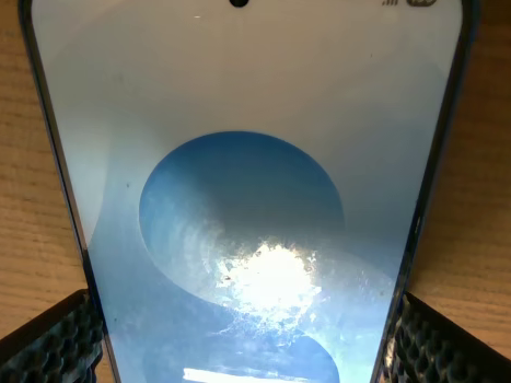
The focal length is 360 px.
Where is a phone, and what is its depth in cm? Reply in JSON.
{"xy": [248, 104], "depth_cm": 6.1}
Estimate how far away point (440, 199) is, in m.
0.078
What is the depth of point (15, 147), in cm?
8.0
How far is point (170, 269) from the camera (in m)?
0.078
